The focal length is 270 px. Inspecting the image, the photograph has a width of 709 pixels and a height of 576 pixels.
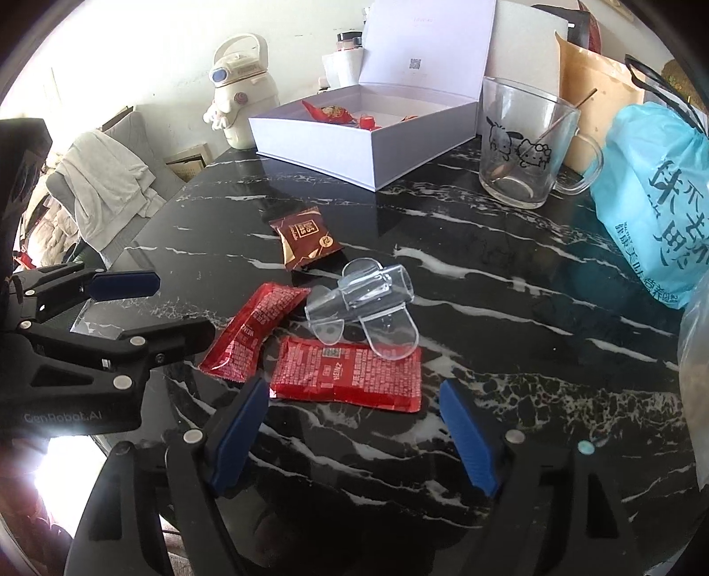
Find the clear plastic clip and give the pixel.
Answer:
(361, 306)

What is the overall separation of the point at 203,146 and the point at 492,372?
1066 millimetres

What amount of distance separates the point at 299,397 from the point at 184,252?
184mm

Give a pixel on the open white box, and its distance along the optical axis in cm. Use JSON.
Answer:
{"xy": [368, 146], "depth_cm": 19.5}

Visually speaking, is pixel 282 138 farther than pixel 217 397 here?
Yes

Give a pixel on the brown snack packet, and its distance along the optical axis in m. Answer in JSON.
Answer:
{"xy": [306, 237], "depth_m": 0.187}

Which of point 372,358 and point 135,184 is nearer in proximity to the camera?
point 372,358

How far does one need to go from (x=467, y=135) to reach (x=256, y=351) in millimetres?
358

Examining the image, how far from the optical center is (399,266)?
0.15 meters

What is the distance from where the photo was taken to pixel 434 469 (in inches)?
4.11

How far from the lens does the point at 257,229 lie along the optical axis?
0.22 metres

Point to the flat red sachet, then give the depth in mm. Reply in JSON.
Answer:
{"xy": [346, 375], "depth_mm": 128}

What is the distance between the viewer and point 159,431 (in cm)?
12.3

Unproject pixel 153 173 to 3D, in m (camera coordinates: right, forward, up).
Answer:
(-0.700, 0.678, 0.467)

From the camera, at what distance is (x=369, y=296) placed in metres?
0.14

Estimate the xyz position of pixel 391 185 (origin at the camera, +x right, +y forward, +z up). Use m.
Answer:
(0.036, 0.235, 0.113)

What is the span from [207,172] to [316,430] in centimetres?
38.6

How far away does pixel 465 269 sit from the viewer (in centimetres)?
16.8

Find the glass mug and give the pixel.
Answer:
[523,142]

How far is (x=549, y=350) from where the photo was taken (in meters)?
0.13

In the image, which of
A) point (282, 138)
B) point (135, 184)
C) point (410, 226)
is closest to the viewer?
point (410, 226)

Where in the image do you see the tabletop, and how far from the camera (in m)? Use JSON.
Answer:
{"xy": [510, 284], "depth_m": 0.158}

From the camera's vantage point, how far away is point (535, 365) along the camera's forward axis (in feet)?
0.41
